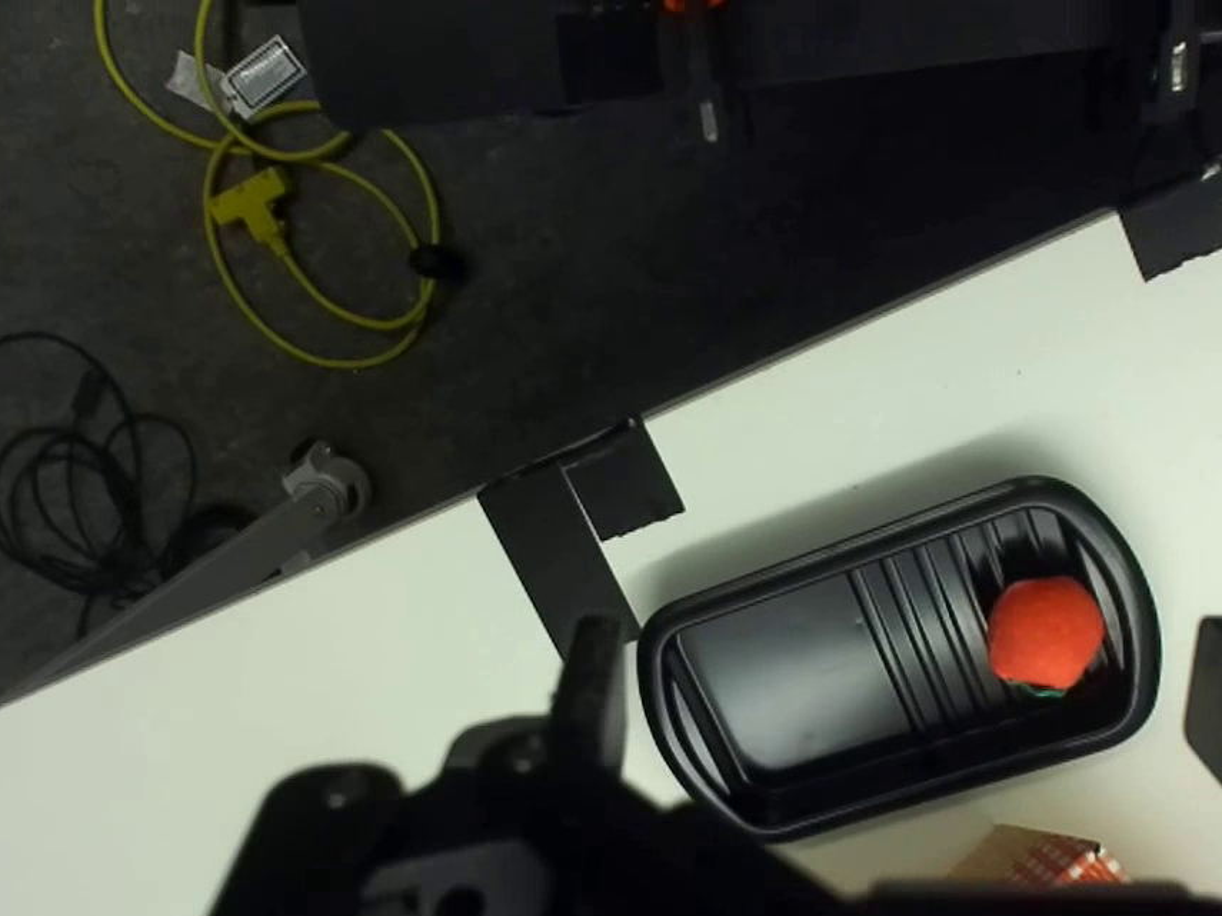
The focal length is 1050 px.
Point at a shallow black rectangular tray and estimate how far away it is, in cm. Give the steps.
Location: (832, 712)
Opposite edges: (664, 756), (1145, 582)
Size in pixels = sqrt((1145 - 664)^2 + (756 - 582)^2) = 512 px
Physical size: about 26.3 cm
Distance = focal length * physical size / size in pixels = 1050 * 26.3 / 512 = 53.9 cm
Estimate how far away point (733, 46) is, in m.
0.495
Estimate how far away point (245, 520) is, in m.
1.557
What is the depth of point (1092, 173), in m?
1.231
